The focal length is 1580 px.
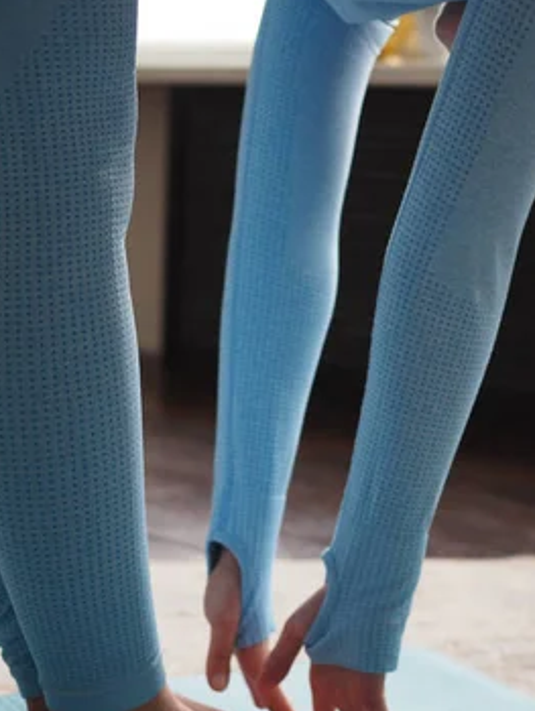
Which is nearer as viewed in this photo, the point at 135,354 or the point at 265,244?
the point at 135,354

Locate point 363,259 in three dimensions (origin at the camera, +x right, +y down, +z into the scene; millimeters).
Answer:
(213, -215, 3516)

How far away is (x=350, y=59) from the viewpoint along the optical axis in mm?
1334

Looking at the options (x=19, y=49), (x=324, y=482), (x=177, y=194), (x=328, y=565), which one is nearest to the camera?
(x=19, y=49)

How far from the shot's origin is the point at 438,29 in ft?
4.37

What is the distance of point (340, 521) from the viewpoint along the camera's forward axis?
44.5 inches

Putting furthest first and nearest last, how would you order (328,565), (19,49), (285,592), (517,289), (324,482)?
(517,289) → (324,482) → (285,592) → (328,565) → (19,49)

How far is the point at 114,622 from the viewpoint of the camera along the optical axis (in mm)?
1022

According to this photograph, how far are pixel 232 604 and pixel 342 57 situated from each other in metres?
0.46

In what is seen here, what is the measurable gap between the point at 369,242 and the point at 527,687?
2013 mm

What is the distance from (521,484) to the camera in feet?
9.06

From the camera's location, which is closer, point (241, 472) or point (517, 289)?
point (241, 472)

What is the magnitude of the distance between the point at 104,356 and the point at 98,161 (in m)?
0.12

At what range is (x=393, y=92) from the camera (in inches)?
134

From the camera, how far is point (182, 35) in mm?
4368

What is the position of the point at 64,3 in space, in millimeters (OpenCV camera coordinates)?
(-120, -208, 942)

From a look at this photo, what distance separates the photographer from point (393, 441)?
108 centimetres

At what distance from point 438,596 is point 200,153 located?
2343 mm

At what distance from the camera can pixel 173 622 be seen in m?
1.77

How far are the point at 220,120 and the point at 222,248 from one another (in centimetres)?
32

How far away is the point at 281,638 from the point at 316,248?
1.10ft

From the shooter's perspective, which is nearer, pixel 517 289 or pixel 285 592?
pixel 285 592

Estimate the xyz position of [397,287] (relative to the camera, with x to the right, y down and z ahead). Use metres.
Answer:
(0.09, -0.05, 1.07)
